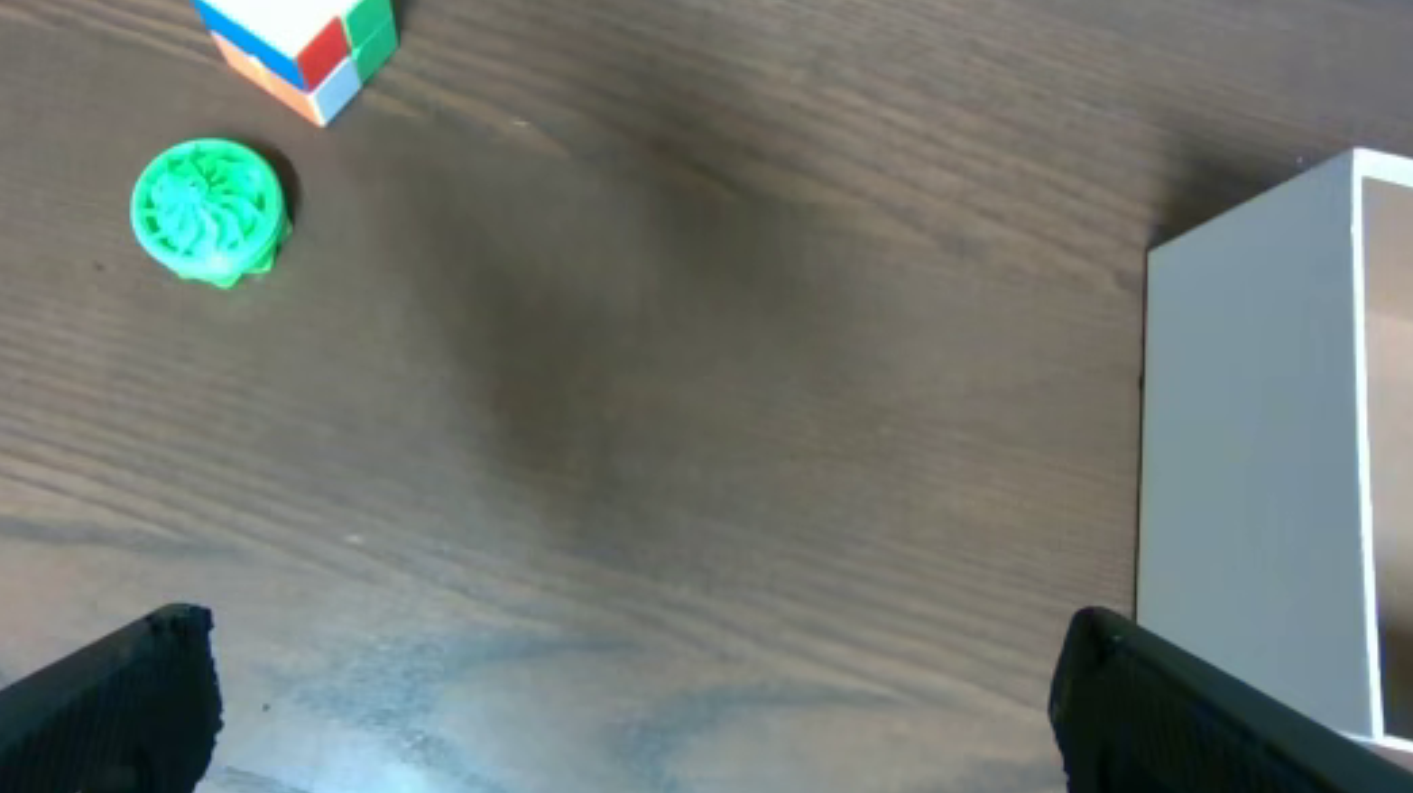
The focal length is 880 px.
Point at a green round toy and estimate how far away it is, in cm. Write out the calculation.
Position in the image: (212, 223)
Opposite edges: (142, 176), (278, 244)
Apparent size = √((278 - 142)² + (244 - 176)²) = 152 px
True size ≈ 5.4 cm
Depth = focal length × true size / apparent size = 880 × 5.4 / 152 = 31.3 cm
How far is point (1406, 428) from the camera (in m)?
0.38
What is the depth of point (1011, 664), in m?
0.33
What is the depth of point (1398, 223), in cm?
31.4
